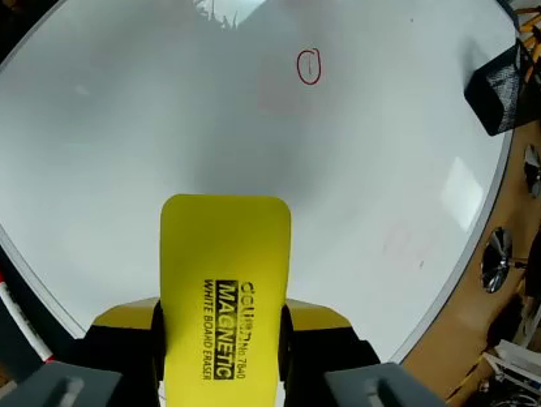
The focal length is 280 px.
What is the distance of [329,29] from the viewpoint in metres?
0.242

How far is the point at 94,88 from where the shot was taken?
0.207m

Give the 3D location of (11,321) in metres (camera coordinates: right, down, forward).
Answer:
(-0.274, 0.142, 0.179)

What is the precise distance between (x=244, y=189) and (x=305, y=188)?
0.168 ft

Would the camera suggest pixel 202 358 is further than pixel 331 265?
No

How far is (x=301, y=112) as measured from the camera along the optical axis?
23.2cm

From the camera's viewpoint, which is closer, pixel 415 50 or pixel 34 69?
pixel 34 69

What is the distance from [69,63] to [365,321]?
39.6 centimetres

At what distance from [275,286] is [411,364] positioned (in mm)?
271

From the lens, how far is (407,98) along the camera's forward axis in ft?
0.820

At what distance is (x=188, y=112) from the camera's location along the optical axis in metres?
0.218

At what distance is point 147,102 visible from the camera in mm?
214

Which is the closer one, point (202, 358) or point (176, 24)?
point (202, 358)

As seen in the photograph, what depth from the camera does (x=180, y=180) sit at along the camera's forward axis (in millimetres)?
215

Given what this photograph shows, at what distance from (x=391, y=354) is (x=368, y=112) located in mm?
243

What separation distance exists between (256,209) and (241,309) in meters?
0.038

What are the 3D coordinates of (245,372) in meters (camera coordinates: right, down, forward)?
(-0.007, 0.068, 0.095)

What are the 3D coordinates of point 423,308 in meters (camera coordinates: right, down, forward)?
(0.165, 0.111, 0.244)

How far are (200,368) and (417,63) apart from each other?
34.2 cm

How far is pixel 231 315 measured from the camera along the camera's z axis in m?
0.097

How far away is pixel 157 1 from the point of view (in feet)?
0.716
